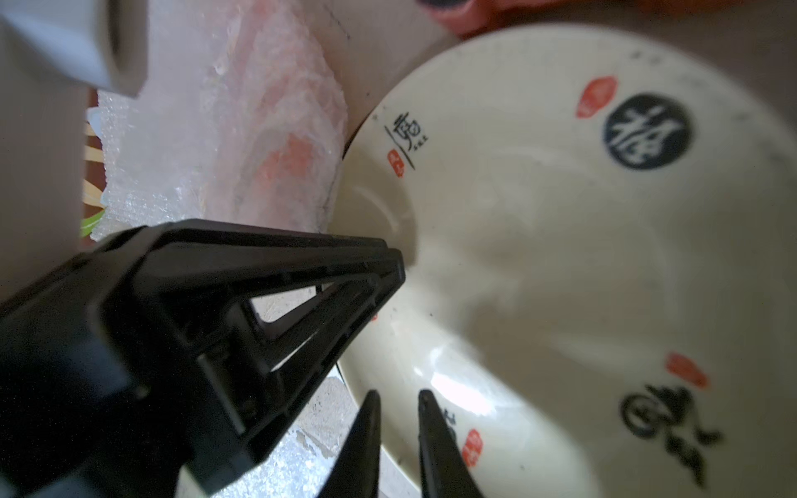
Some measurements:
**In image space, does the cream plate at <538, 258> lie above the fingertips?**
Yes.

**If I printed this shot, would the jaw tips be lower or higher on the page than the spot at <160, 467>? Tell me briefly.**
In the shot, the jaw tips appear higher than the spot at <160, 467>.

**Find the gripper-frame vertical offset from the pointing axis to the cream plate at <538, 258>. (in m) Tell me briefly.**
Should be 0.043 m up.

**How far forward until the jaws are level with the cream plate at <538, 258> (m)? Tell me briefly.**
0.021 m.

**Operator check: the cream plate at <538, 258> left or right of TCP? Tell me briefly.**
Right!

